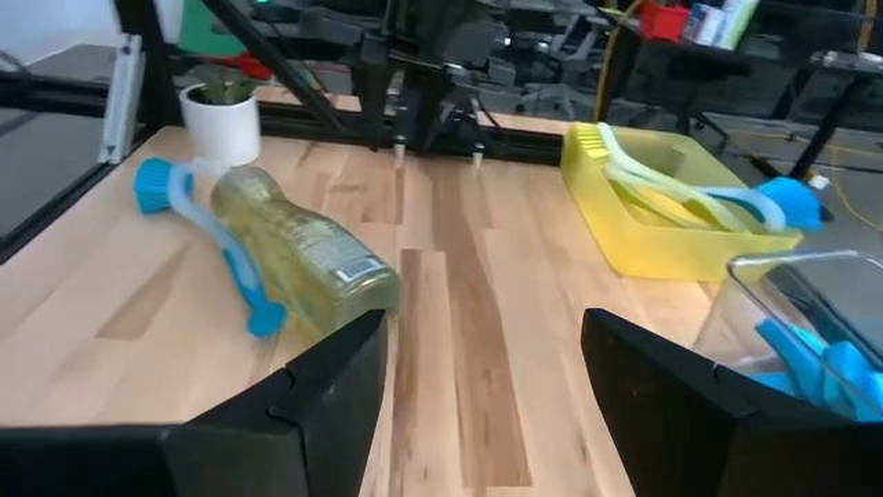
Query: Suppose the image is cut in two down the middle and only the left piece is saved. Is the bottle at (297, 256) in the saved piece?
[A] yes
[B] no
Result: [A] yes
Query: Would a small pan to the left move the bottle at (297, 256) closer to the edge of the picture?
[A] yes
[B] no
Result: [B] no
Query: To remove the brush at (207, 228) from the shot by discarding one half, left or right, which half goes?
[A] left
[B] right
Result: [A] left
